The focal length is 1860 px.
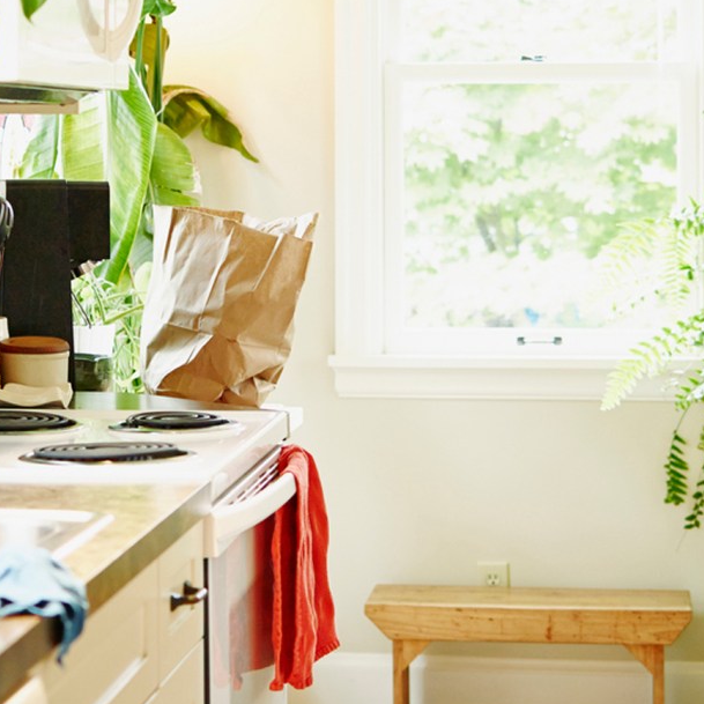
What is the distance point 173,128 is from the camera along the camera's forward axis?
15.3 feet

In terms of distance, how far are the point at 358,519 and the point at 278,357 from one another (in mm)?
1590

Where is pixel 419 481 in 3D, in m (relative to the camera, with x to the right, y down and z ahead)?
(0.17, 0.32, 4.82)

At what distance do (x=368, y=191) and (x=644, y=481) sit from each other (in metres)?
1.00

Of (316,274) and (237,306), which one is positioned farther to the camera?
(316,274)

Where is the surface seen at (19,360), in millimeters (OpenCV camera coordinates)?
(-596, 16, 3322)

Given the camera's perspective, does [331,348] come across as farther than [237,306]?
Yes

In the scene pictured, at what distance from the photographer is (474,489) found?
4825 millimetres

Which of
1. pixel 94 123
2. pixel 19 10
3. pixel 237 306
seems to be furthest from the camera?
pixel 94 123

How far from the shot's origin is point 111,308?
4.18 m

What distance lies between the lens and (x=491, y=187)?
486 centimetres

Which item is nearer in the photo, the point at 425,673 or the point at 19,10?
the point at 19,10

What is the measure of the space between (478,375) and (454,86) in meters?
0.75

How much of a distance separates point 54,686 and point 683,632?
3.16 m

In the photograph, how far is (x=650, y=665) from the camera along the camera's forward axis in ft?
15.1

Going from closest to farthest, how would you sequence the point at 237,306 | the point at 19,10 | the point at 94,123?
the point at 19,10
the point at 237,306
the point at 94,123

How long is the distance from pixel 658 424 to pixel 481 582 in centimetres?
60

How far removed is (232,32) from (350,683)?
5.54 ft

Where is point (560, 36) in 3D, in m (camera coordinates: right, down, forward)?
(0.54, -0.81, 4.81)

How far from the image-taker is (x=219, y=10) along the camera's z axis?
15.6ft

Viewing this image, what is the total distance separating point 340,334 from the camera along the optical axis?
4783 mm

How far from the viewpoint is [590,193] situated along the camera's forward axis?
15.9ft

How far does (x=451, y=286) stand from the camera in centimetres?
489
